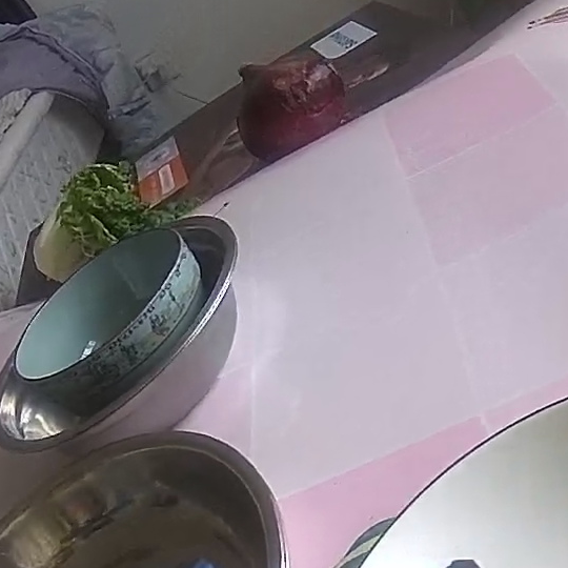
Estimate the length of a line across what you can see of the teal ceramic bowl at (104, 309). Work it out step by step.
Physical span ≈ 11.0 cm
Opposite edges: (37, 390), (186, 244)
Span in pixels = √((186 − 37)² + (390 − 244)²) = 209 px
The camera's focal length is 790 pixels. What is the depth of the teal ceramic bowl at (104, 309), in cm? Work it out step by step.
Distance = focal length × physical span ÷ span in pixels = 790 × 11.0 ÷ 209 = 41.6 cm
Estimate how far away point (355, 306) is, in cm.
38.7
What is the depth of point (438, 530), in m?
0.233
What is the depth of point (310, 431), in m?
0.341
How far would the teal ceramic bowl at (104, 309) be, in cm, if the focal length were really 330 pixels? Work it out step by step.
Distance = focal length × physical span ÷ span in pixels = 330 × 11.0 ÷ 209 = 17.4 cm
